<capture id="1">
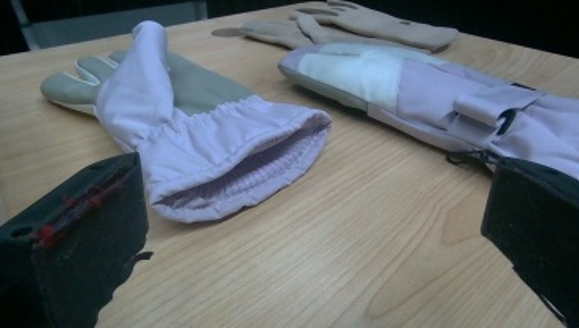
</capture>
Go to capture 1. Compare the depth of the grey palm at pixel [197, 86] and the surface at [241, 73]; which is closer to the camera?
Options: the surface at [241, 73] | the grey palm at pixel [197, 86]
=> the grey palm at pixel [197, 86]
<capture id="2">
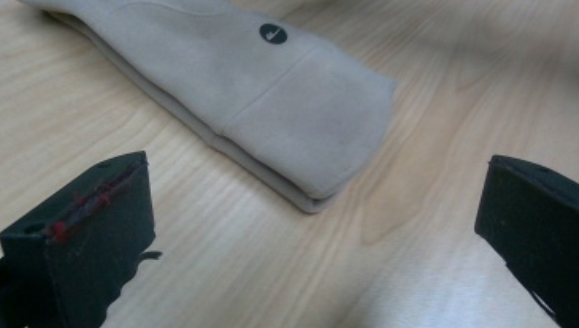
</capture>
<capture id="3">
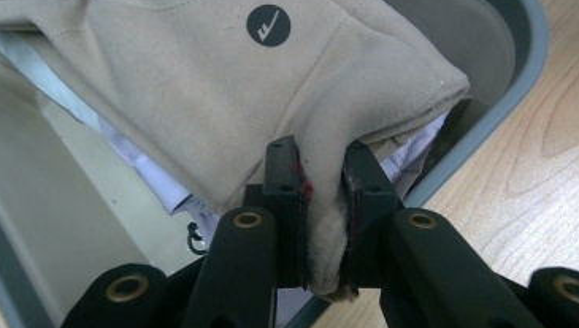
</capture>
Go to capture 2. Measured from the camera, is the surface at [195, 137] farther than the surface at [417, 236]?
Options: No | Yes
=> Yes
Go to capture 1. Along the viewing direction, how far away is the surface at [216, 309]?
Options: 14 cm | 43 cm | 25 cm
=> 14 cm
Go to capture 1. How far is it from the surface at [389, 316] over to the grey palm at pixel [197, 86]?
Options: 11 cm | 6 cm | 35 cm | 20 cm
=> 20 cm
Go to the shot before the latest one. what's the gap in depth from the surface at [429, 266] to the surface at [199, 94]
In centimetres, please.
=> 3 cm
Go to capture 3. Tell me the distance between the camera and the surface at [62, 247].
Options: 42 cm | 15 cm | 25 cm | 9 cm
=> 15 cm
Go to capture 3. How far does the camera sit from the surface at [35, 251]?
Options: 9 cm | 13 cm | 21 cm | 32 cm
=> 13 cm
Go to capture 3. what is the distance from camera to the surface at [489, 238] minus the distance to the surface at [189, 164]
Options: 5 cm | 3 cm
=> 5 cm
